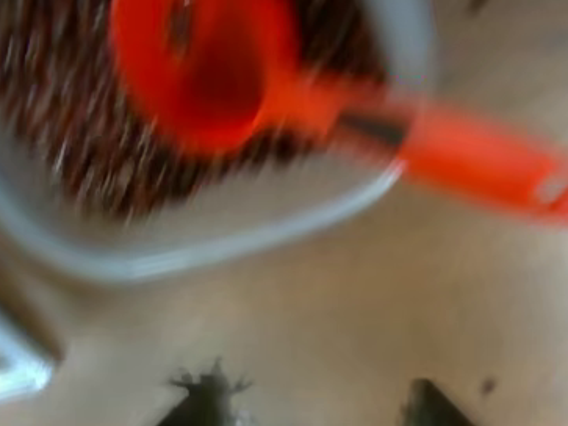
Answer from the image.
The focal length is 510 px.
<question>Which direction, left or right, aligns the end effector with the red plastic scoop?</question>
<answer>Left.</answer>
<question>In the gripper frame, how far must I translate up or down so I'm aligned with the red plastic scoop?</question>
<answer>4.3 cm up.</answer>
